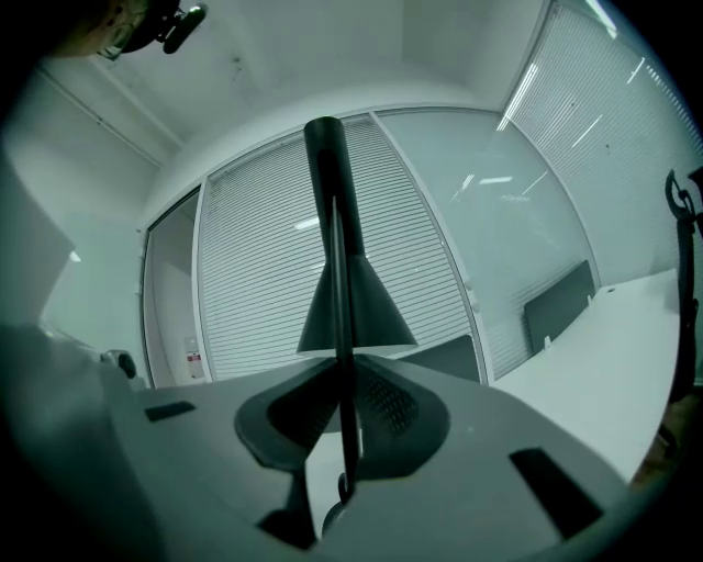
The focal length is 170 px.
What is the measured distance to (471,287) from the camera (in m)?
0.570

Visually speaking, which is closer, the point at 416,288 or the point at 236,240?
the point at 416,288

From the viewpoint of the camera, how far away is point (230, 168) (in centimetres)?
85.5

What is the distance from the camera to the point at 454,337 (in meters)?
0.551

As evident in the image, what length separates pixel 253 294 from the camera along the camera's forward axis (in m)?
0.669

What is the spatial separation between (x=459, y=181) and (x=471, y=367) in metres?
0.826

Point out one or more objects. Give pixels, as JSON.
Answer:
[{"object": "stem", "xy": [344, 330]}]

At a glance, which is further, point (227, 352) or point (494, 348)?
point (227, 352)

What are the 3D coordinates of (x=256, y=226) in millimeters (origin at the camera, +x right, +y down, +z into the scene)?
(-470, -256, 733)

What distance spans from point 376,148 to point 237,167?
89.7 centimetres

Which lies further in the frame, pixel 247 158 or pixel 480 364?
pixel 247 158

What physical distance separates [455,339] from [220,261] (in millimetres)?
1112

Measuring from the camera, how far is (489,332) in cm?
53.4

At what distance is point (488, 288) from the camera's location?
565 mm

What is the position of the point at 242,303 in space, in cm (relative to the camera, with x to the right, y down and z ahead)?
(-49.7, 11.4, 66.8)

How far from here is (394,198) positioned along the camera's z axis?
0.684m

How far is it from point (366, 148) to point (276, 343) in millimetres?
1048

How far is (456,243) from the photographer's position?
24.11 inches
